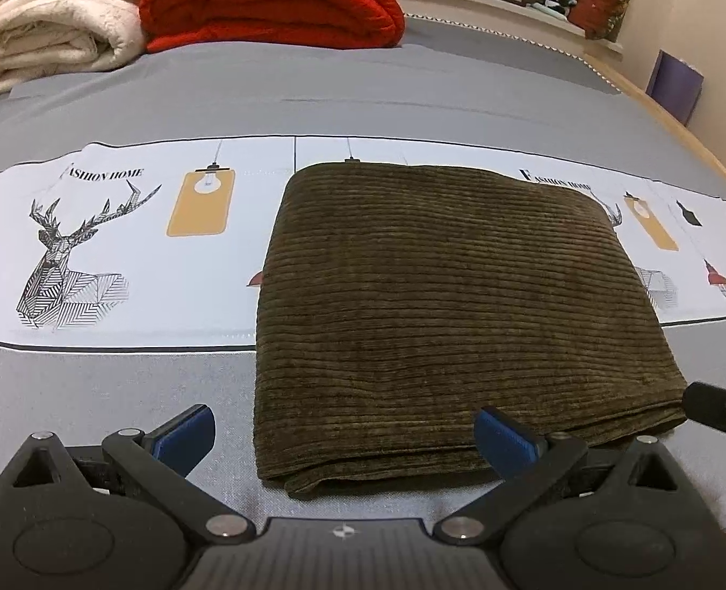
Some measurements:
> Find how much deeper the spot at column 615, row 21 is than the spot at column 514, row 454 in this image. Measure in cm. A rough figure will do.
91 cm
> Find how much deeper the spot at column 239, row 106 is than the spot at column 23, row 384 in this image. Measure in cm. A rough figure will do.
30 cm
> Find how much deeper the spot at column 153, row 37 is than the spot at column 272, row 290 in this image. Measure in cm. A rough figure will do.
41 cm
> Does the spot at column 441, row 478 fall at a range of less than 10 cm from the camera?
no
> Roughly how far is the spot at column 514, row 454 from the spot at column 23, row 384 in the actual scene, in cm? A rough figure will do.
33 cm
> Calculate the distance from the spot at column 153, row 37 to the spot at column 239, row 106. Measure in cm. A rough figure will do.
43 cm
